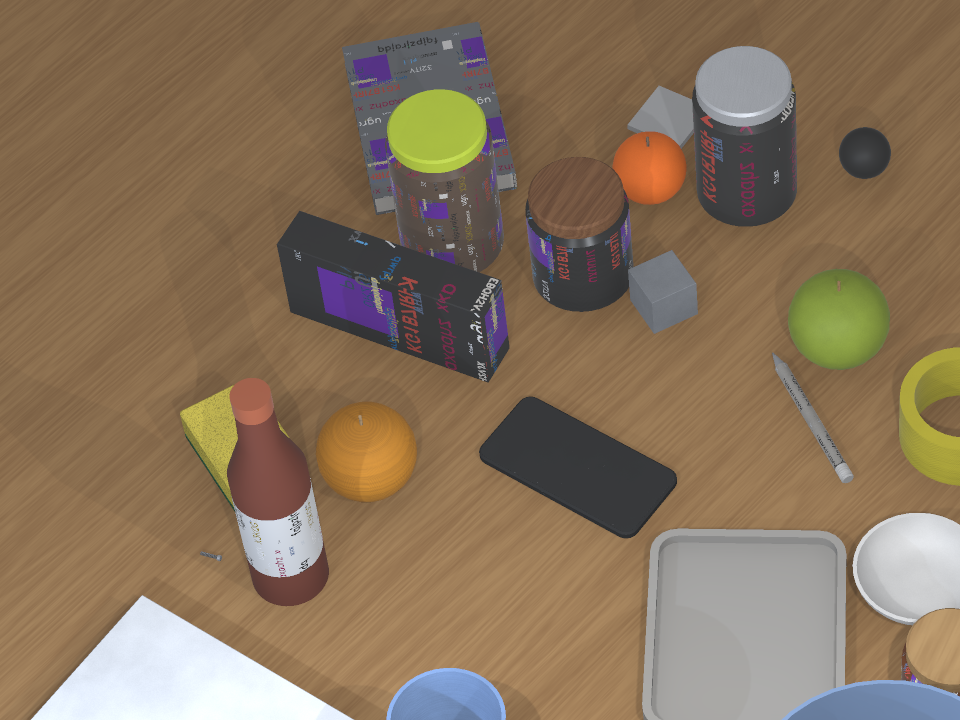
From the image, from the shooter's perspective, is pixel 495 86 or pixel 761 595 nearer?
pixel 761 595

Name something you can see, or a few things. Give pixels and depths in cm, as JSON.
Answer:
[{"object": "bowl", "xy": [909, 566], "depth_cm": 262.8}, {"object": "phone", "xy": [578, 467], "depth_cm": 270.5}]

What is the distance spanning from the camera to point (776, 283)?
2.810 metres

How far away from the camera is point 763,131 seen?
275.2 centimetres

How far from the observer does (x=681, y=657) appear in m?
2.597

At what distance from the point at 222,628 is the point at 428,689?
0.220 meters

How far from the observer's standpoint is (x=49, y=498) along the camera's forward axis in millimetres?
2739

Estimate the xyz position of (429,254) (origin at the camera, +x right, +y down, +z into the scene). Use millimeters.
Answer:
(-41, -86, 2811)

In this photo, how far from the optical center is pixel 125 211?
2915 millimetres

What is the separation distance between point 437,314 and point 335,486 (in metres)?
0.163

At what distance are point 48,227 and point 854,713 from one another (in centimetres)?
85.2

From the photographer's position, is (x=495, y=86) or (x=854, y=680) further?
(x=495, y=86)

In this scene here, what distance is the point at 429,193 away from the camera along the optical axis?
9.014 ft

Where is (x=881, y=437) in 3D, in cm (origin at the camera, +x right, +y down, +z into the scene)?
(31.4, 6.1, 270.8)

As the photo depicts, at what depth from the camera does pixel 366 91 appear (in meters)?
2.946

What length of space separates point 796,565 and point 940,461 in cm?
13.8

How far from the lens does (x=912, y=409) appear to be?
8.737ft
